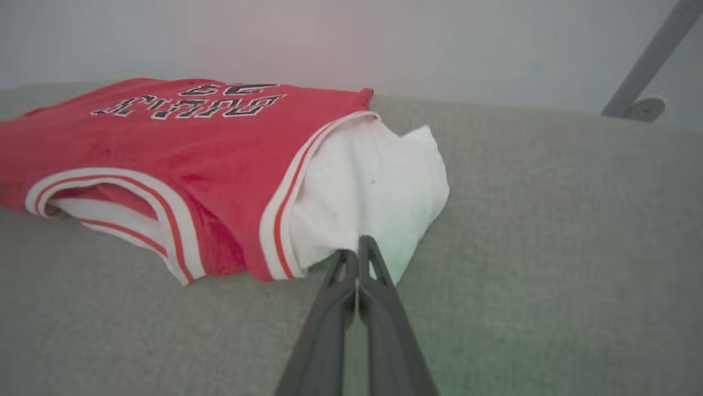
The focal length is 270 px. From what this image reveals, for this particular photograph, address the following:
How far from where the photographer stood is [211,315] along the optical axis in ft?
0.56

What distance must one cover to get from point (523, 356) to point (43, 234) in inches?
14.44

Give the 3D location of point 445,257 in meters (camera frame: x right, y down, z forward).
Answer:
(0.062, 0.040, 0.179)

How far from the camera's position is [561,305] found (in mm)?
159

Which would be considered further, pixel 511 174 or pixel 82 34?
pixel 82 34

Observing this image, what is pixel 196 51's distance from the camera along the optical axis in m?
0.42

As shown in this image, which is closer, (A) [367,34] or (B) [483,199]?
(B) [483,199]

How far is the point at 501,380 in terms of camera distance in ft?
0.46

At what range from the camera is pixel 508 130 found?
252 millimetres

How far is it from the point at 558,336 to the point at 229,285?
0.20 m

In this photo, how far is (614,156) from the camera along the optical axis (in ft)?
0.75

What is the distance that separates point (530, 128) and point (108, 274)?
37.0 centimetres

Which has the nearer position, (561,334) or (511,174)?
(561,334)

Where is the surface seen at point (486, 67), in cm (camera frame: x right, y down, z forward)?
(17.5, -16.6, 34.8)

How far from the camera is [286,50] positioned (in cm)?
38.5

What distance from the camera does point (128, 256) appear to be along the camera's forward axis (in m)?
0.20

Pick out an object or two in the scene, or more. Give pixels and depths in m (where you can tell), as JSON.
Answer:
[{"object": "garment", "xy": [192, 143]}, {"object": "slanted metal strut", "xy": [648, 61], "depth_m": 0.306}]
